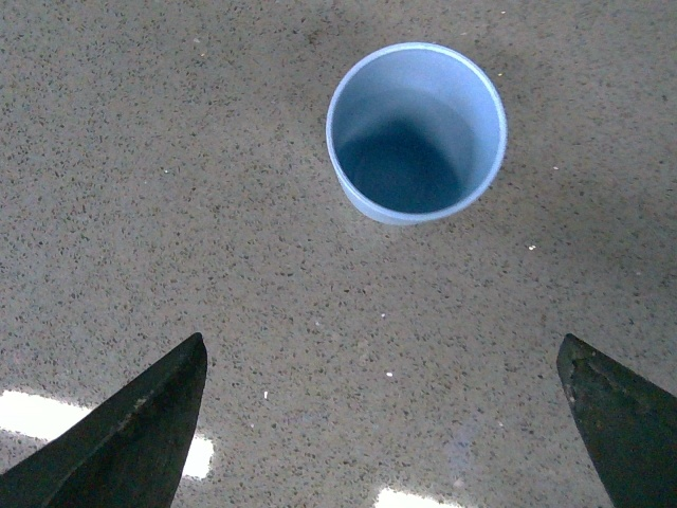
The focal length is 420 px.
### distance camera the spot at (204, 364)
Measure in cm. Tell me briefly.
From where the picture was taken, the spot at (204, 364) is about 9.9 cm away.

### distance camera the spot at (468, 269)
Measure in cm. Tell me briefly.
From where the picture was taken, the spot at (468, 269) is about 28.2 cm away.

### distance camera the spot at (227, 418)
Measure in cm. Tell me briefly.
From where the picture was taken, the spot at (227, 418) is about 27.4 cm away.

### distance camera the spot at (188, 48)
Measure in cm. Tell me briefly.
From where the picture was taken, the spot at (188, 48) is about 29.4 cm away.

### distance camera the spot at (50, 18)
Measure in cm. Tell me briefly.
From where the picture was taken, the spot at (50, 18) is about 29.6 cm away.

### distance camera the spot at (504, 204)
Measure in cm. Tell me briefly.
From where the picture was taken, the spot at (504, 204) is about 28.5 cm away.

